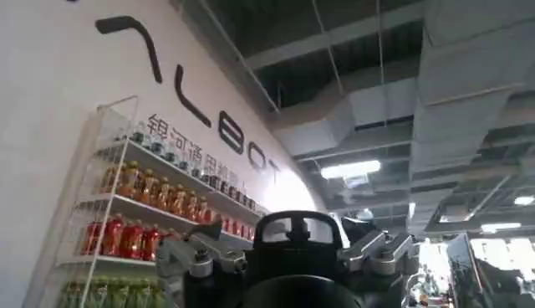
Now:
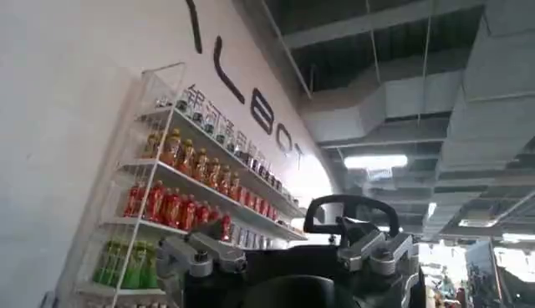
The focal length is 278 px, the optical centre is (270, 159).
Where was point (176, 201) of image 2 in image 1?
[138, 232]
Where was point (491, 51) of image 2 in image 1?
[437, 58]
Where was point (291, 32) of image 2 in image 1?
[252, 54]
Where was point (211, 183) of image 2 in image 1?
[176, 210]
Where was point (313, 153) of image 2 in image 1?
[289, 167]
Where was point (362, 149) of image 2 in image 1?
[337, 158]
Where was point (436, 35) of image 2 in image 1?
[389, 46]
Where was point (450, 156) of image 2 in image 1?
[420, 157]
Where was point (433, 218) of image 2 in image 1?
[414, 217]
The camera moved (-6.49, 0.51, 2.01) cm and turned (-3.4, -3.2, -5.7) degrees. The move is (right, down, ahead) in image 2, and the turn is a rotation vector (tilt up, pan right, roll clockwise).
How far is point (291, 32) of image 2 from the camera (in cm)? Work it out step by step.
In image 1: (252, 54)
Lens distortion: small
Without the rotation = (252, 54) rotated by (3.4, 3.2, 5.7) degrees = (279, 34)
Disparity in x = 279 − 291 = -12 px
Pixels from centre = 279 − 270 = 9 px
Depth = (focal length × move right − pixels from centre × move ahead) ÷ disparity = (278 × (-6.49) − 9 × 2.01) ÷ (-12) = (-1804.22 − 18.09) ÷ (-12) = -1822.31 ÷ (-12) = 151.9 cm
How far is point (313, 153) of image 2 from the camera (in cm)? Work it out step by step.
In image 1: (289, 167)
Lens distortion: small
Without the rotation = (289, 167) rotated by (3.4, 3.2, 5.7) degrees = (305, 153)
Disparity in x = 305 − 313 = -8 px, too small to triangulate
Depth by eye ≈ 221.2 cm
